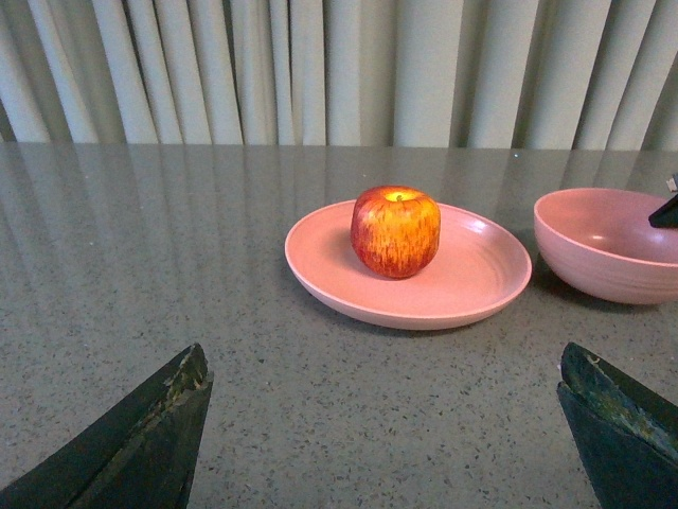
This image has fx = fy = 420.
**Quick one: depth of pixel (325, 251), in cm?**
Its depth is about 36.4 cm.

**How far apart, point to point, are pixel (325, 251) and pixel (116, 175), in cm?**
Roughly 38.1 cm.

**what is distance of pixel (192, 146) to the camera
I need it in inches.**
Roughly 27.6 in from the viewpoint.

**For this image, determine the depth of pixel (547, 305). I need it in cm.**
The camera is 31.9 cm from pixel (547, 305).

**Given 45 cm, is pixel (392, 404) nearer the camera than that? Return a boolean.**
True

